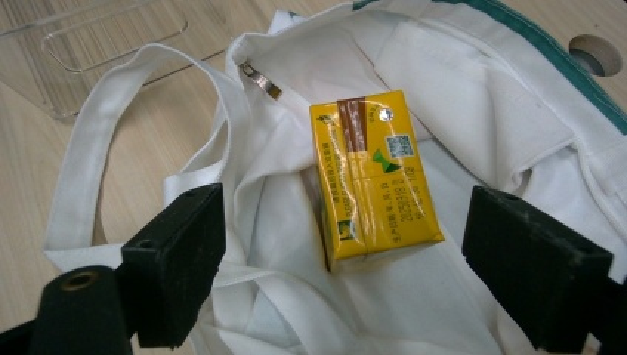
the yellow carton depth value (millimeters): 116
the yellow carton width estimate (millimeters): 38
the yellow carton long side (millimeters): 61
